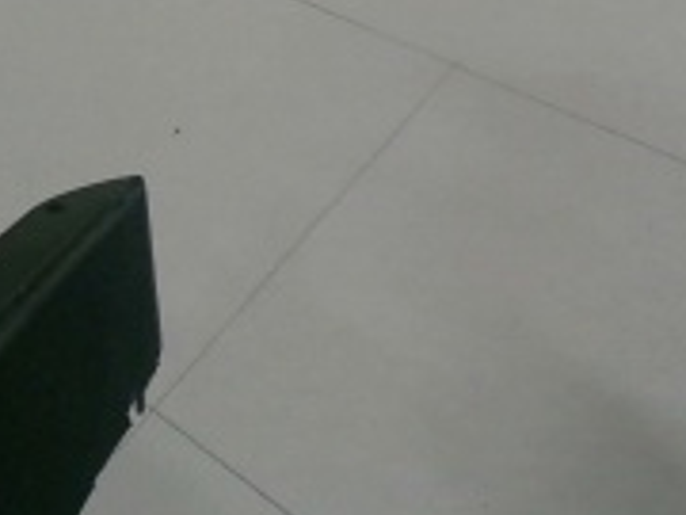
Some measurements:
Question: Compute the depth of point (577, 448) in camera coordinates. Report lengths in metres. Leave out the unit.
Answer: 0.133

Question: Using depth, how far is point (657, 299) from point (184, 429)? Report lengths in metres. Leave out the unit.
Answer: 0.085

Question: What distance separates point (341, 226) from the camera? Report lengths in metres. Leave out the unit.
Answer: 0.164

